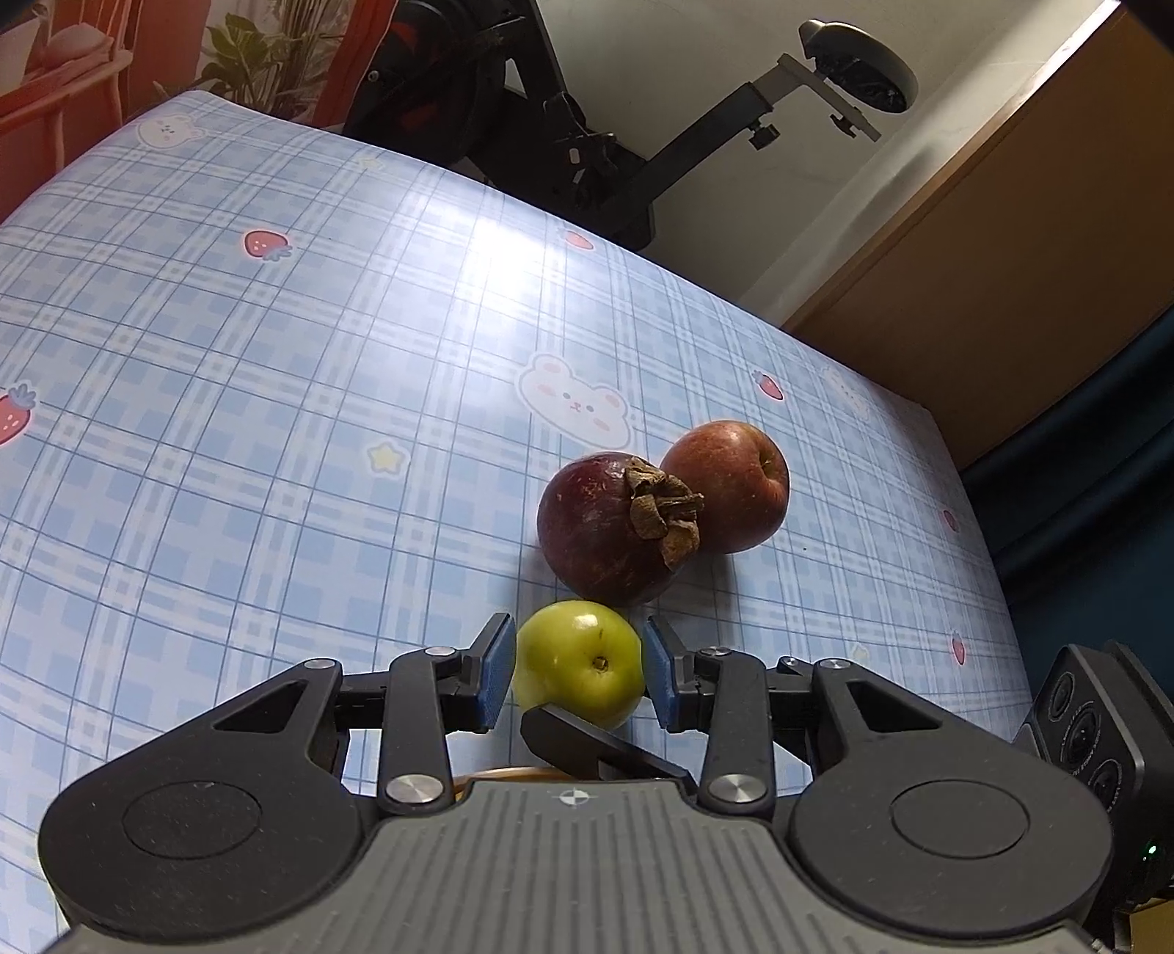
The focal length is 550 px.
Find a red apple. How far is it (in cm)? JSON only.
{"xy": [727, 461], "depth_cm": 22.6}
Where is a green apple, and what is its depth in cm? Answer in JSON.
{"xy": [577, 647], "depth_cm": 16.5}
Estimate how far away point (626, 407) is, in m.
0.297
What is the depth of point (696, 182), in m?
1.064
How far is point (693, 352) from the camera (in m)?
0.362
